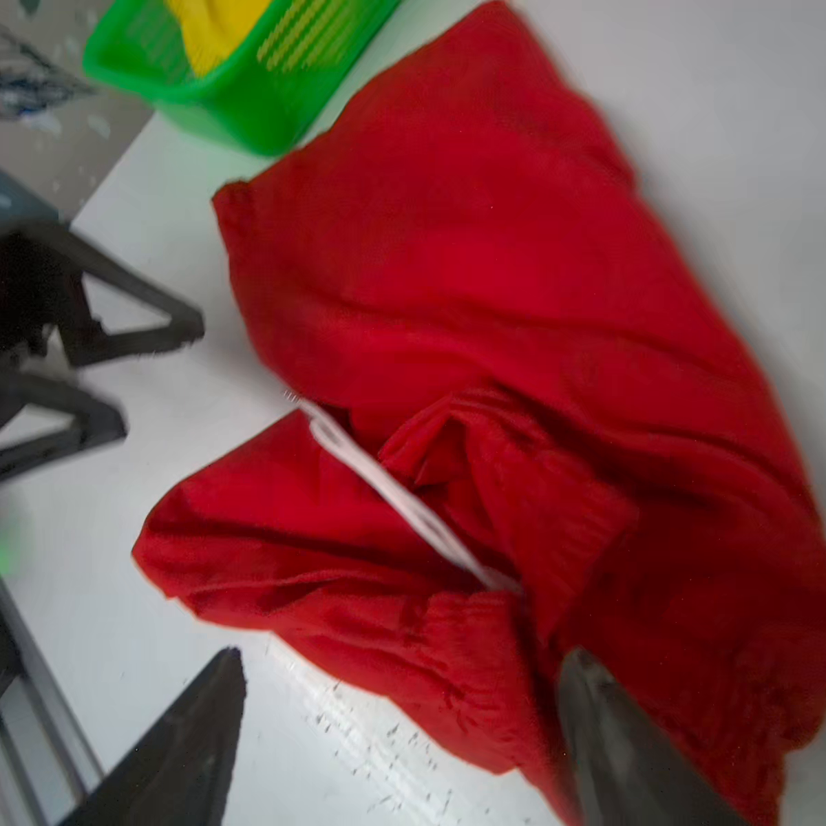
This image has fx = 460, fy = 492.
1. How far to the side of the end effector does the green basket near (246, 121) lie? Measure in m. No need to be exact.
0.13m to the left
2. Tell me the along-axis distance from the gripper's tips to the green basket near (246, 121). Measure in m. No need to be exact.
0.39m
